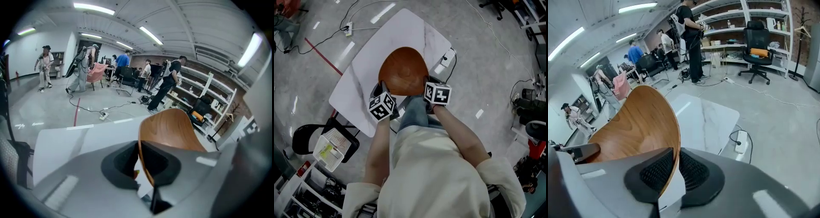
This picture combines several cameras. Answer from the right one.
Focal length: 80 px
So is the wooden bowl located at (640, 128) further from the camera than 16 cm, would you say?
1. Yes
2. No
1. Yes
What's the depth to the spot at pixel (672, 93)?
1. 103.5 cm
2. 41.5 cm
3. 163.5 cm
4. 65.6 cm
3. 163.5 cm
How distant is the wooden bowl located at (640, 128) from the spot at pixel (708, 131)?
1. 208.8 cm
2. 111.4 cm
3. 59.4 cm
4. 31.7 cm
4. 31.7 cm
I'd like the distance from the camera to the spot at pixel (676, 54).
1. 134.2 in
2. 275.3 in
1. 134.2 in
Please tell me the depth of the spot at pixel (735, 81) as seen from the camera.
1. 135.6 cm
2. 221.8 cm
1. 135.6 cm
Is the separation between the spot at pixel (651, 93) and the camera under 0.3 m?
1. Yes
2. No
1. Yes
